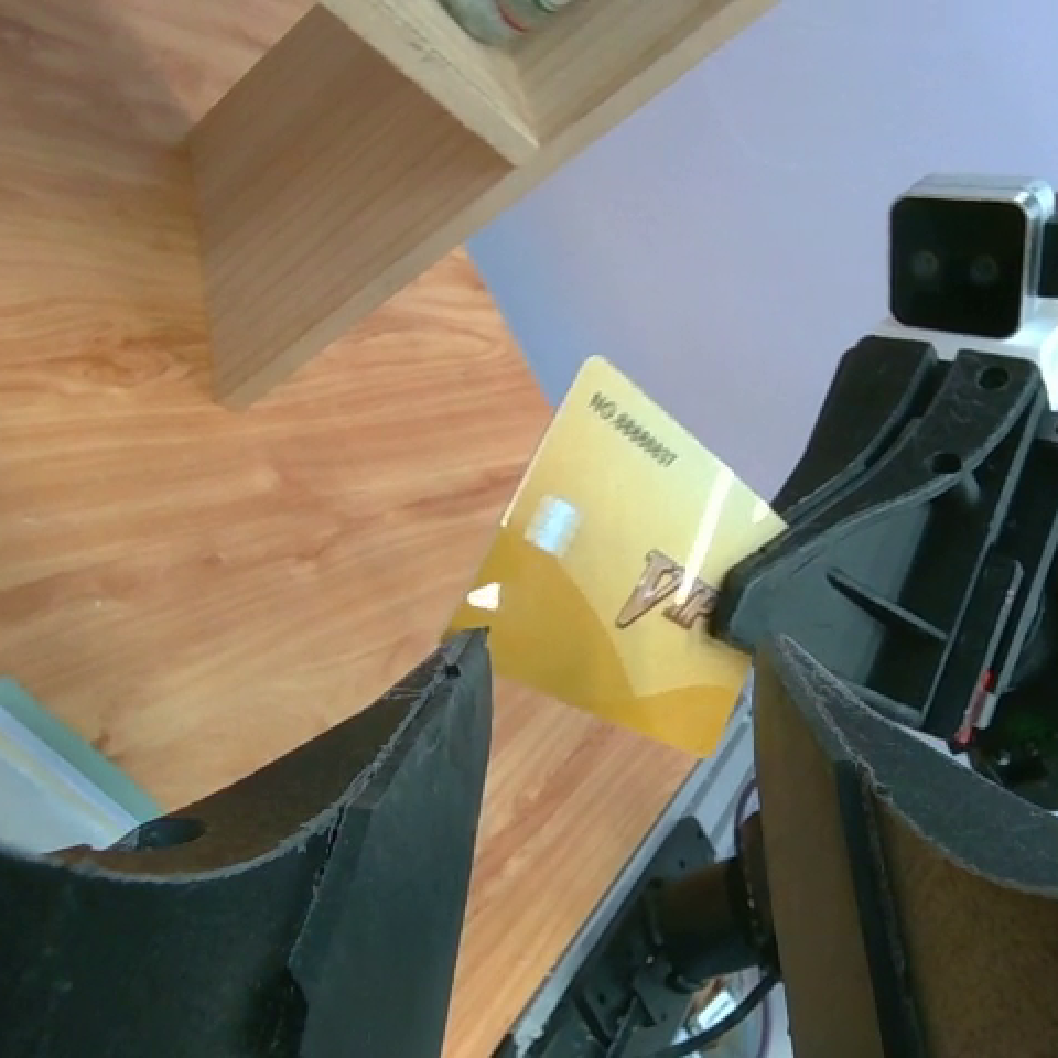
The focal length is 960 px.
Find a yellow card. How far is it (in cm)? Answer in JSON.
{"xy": [633, 519], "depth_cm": 16.8}
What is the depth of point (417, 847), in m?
0.094
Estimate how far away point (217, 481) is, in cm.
45.6
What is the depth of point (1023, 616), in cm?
25.1
